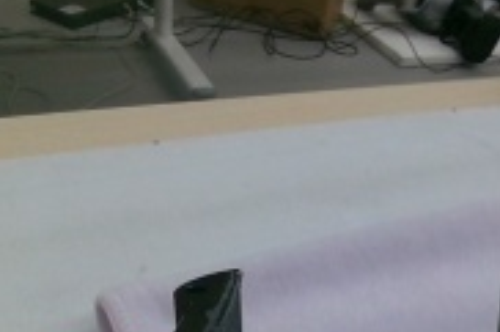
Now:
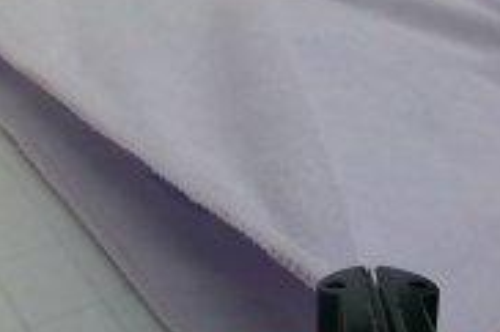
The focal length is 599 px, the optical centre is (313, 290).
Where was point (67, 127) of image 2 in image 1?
out of view
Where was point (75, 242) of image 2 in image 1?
out of view
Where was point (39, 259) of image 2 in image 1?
out of view
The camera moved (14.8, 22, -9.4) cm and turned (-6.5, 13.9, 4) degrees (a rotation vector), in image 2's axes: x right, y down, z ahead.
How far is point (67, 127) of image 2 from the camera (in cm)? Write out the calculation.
Match in image 1: out of view, so can't triangulate
Depth ≈ 19.3 cm
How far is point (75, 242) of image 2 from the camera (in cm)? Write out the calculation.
Match in image 1: out of view, so can't triangulate
Depth ≈ 16.9 cm
